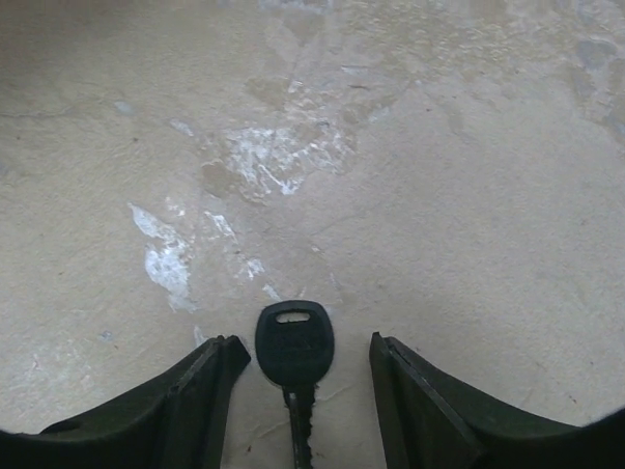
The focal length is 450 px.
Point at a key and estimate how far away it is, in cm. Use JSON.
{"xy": [295, 332], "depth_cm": 15.3}
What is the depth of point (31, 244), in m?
0.156
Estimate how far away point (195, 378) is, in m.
0.099
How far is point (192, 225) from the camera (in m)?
0.158
